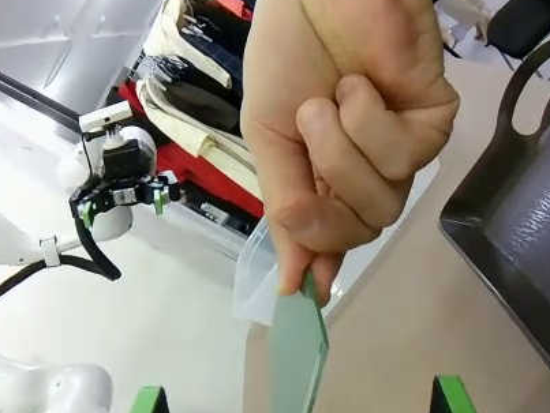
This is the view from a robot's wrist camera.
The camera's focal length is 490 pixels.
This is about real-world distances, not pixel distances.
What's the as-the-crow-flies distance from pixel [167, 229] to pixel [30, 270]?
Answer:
The distance is about 114.8 cm.
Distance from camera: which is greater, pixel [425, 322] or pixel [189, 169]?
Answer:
My answer is pixel [189, 169].
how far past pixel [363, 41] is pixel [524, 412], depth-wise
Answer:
Estimated 8.9 cm.
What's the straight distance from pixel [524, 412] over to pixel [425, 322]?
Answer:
They're about 16.0 cm apart.
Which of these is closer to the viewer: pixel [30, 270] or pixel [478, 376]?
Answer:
It's pixel [478, 376].
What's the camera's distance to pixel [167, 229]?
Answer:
Close to 196.3 cm.
